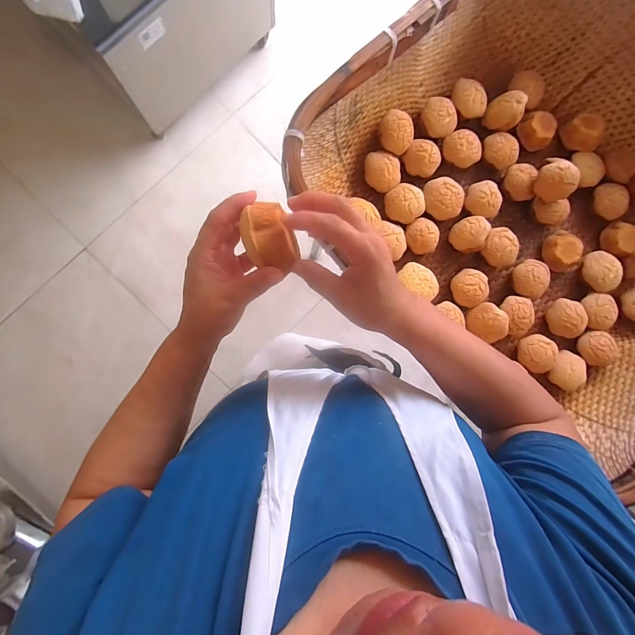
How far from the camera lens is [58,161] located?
1.27m

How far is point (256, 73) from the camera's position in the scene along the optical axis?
130.1 cm

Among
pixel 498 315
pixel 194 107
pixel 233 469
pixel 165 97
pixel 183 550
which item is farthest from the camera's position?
pixel 194 107

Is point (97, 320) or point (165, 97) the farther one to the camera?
point (97, 320)

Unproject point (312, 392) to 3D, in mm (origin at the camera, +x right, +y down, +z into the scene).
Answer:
(-5, 73, 324)

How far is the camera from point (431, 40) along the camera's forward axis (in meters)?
0.55

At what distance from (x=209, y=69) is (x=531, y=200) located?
1108mm

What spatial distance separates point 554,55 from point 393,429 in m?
0.76

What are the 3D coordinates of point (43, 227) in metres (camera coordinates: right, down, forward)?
(-1.053, -0.344, 1.291)

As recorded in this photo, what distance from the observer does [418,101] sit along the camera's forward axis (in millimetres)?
621

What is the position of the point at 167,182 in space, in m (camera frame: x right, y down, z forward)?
(-0.537, -0.485, 1.203)

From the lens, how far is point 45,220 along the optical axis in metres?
1.29

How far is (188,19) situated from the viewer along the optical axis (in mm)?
948

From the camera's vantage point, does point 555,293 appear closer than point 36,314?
Yes

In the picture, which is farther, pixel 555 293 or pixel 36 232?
pixel 36 232

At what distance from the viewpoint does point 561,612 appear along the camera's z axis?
0.580ft

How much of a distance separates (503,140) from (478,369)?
509 millimetres

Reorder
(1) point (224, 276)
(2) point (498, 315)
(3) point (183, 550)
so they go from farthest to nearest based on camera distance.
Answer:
(2) point (498, 315), (1) point (224, 276), (3) point (183, 550)

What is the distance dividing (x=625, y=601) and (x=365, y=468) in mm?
152

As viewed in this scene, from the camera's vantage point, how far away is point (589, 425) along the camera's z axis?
589 millimetres

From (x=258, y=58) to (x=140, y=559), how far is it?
1548 mm

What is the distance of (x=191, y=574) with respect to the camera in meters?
0.19

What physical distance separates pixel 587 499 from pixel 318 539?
0.20 metres
